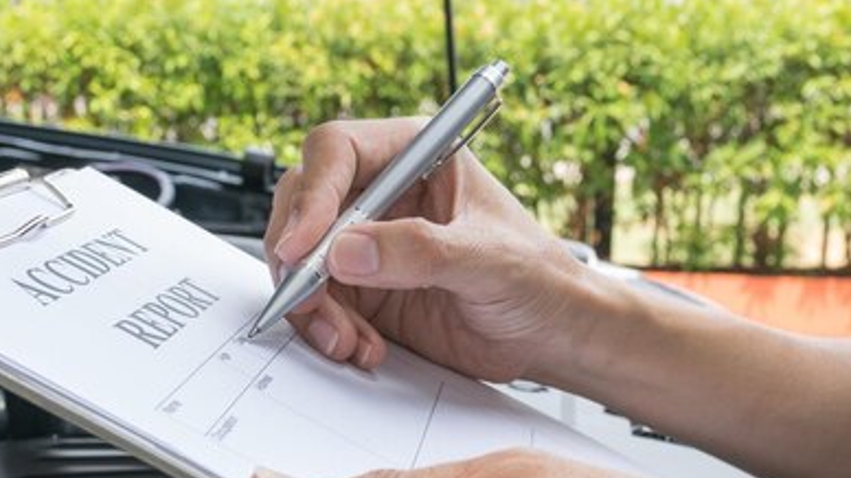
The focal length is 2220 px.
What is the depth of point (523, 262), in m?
0.90
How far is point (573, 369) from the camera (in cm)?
94.9
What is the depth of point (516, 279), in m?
0.90
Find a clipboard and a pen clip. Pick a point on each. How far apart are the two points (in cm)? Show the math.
Clipboard: at (141, 354), depth: about 69.5 cm
Pen clip: at (466, 137), depth: about 89.1 cm
Gap across the image: about 14.9 cm
Depth gap = 89.1 - 69.5 = 19.6 cm
Straight-line distance = sqrt(gap across the image^2 + depth gap^2) = sqrt(14.9^2 + 19.6^2) = 24.6 cm
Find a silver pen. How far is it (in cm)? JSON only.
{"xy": [395, 183], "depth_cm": 86.6}
